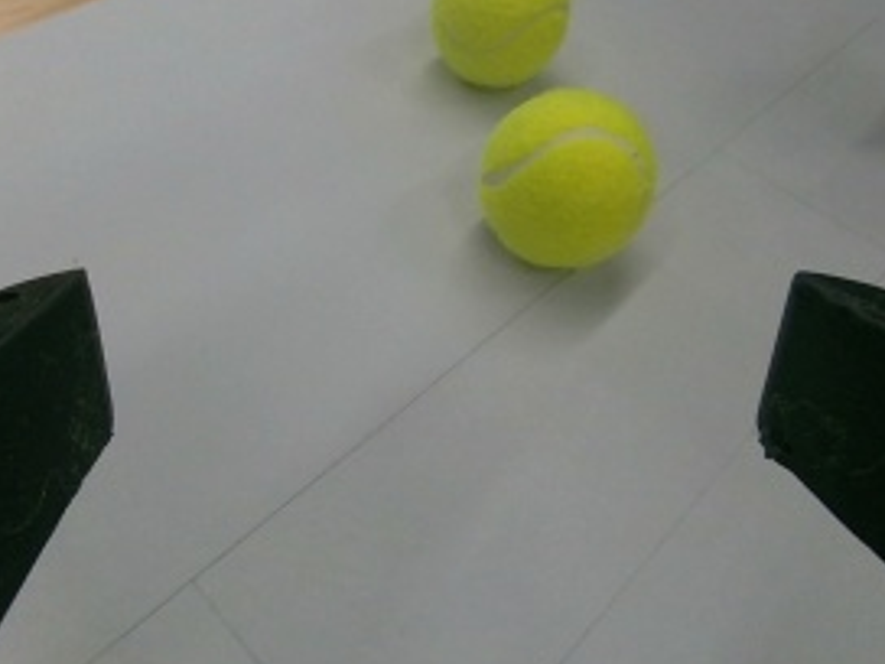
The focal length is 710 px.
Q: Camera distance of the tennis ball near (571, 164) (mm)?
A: Roughly 242 mm from the viewpoint.
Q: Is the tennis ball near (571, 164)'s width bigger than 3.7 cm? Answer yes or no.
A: yes
